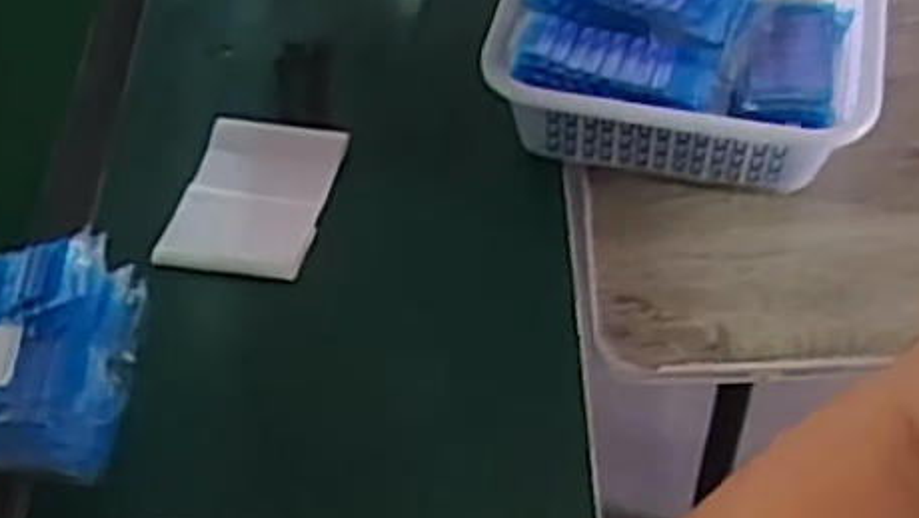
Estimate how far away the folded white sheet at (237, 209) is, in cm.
87.2
